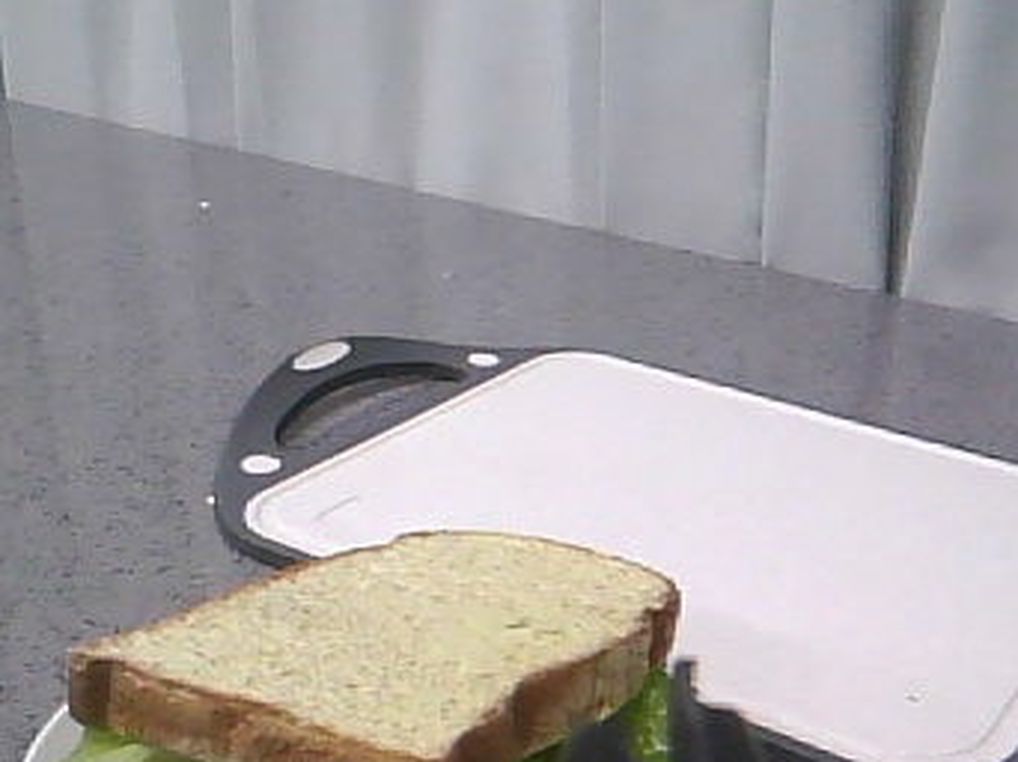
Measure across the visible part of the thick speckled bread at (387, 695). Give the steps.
Actual size ≈ 13.3 cm
Edge pixels: (177, 751), (672, 620)
Apparent size = √((672 - 177)² + (751 - 620)²) = 512 px
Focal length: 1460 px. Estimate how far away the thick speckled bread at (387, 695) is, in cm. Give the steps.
Depth = focal length × actual size / apparent size = 1460 × 13.3 / 512 = 37.9 cm
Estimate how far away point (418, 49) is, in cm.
98.2
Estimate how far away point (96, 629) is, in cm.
49.3
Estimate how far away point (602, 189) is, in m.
0.945
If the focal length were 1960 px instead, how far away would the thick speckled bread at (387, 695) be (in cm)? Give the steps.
Depth = focal length × actual size / apparent size = 1960 × 13.3 / 512 = 50.9 cm
